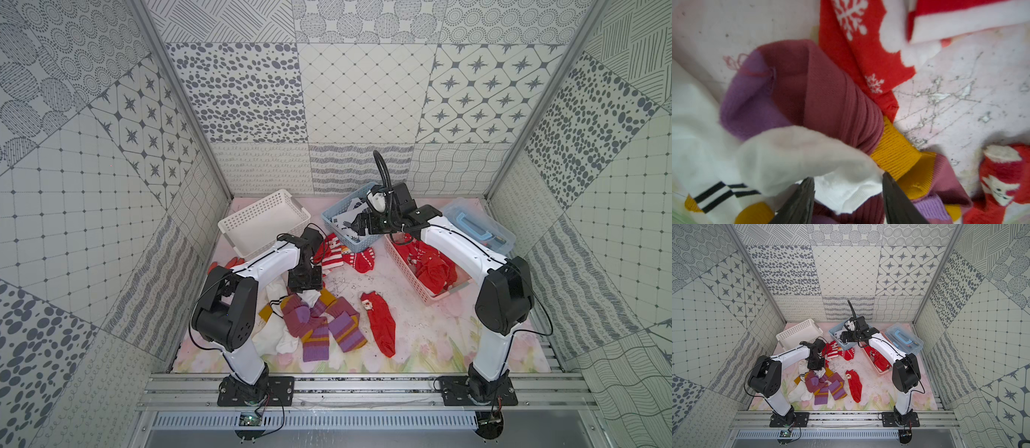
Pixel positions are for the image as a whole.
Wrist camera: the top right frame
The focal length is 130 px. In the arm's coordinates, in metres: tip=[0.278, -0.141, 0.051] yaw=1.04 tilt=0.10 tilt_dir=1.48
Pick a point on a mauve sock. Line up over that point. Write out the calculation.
Mauve sock: pixel (827, 97)
Spot straight below the gripper: (845, 144)
Offset right in the picture ≈ -0.013 m
Offset up in the picture ≈ 0.060 m
Picture right, in the arm's axes = (cos(yaw), sin(yaw)) = (cos(1.04), sin(1.04)) = (0.506, 0.862)
Picture up, in the arm's axes = (-sin(yaw), cos(yaw)) = (-0.862, 0.506)
Move = offset right · picture right + offset up · picture up = -0.013 · (0.506, 0.862) + 0.060 · (-0.862, 0.506) = (-0.058, 0.019) m
Target = tip + move = (0.278, -0.141) + (-0.058, 0.019) = (0.220, -0.122) m
Length of the move = √((-0.058)² + 0.019²) = 0.061 m
Lined up before moving (within 0.02 m)? 0.061 ≥ 0.02, so no
